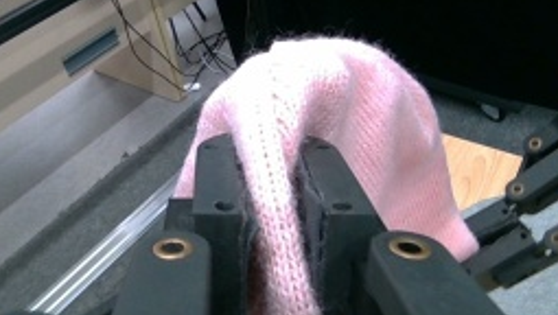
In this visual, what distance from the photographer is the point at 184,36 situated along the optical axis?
7.025 feet

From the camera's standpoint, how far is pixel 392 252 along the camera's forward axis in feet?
0.24

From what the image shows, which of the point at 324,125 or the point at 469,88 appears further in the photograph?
the point at 469,88

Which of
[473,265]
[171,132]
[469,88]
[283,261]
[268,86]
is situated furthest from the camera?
[171,132]

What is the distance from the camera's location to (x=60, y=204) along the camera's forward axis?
4.783 ft

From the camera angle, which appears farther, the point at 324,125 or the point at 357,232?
the point at 324,125

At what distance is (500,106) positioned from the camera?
1.49 meters

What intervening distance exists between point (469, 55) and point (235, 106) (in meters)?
1.44

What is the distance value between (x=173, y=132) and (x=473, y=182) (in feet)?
4.04

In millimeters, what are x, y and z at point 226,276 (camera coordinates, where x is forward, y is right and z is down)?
(83, -9, 21)

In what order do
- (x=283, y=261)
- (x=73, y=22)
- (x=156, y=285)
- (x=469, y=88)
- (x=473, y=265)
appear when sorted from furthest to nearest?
(x=469, y=88) → (x=73, y=22) → (x=473, y=265) → (x=283, y=261) → (x=156, y=285)

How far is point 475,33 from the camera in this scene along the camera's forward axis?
1.35 metres

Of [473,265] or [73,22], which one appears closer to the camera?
[473,265]

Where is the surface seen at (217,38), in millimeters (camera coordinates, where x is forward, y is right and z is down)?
(2096, -278, -534)

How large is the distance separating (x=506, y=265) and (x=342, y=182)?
14.9 cm

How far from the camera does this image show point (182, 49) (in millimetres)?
2062

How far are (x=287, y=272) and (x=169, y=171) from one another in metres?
1.47

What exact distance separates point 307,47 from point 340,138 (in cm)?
2.6

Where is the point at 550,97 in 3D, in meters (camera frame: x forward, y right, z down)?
(1.355, 0.710, -0.161)

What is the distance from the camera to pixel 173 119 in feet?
5.63

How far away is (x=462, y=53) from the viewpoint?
1.42m

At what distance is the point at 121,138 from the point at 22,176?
0.37 m

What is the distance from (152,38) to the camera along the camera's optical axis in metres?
1.62
